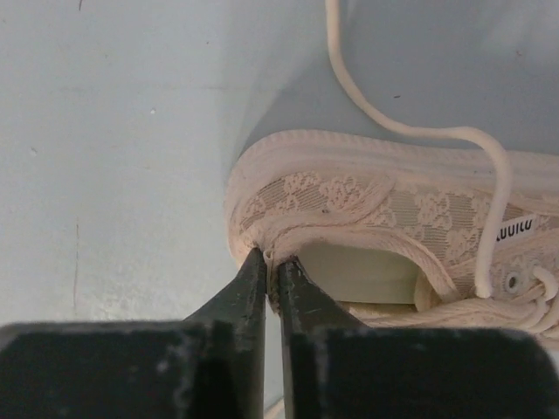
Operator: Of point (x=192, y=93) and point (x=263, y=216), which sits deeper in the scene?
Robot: Point (x=192, y=93) is more distant.
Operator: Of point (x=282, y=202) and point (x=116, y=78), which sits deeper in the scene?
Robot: Point (x=116, y=78) is more distant.
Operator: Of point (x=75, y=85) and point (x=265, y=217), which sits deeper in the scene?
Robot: Point (x=75, y=85) is more distant.
